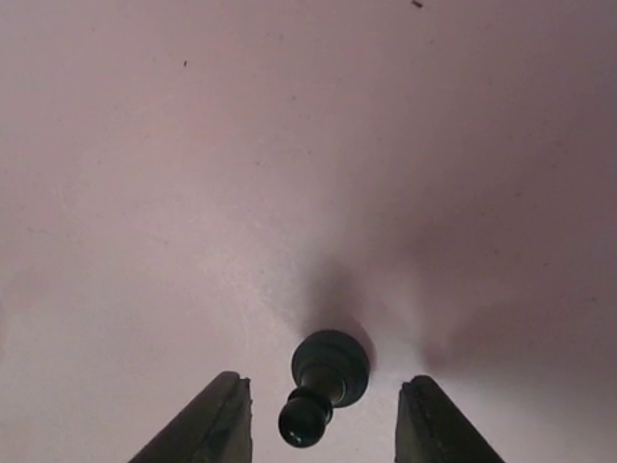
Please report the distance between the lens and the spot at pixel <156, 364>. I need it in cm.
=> 12.7 cm
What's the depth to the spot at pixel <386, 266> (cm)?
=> 10.1 cm
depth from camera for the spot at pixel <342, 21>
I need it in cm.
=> 9.0 cm
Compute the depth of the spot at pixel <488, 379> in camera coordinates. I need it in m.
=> 0.100 m
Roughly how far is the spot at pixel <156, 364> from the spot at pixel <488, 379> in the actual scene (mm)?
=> 74 mm
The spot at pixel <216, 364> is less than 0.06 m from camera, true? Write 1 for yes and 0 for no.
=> 0
